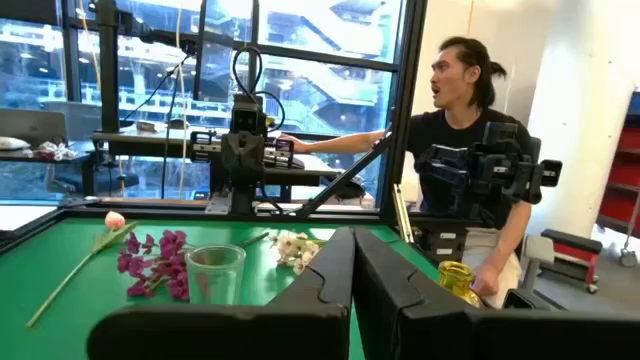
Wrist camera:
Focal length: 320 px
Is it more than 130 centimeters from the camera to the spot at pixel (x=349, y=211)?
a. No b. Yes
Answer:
a. No
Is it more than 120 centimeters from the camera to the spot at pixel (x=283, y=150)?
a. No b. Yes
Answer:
a. No
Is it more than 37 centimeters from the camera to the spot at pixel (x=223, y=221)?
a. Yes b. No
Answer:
a. Yes
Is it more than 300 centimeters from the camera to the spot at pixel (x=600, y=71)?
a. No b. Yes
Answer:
a. No
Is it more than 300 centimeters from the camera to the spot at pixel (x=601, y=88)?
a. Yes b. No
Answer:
b. No
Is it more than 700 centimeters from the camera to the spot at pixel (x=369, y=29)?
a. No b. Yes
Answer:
a. No
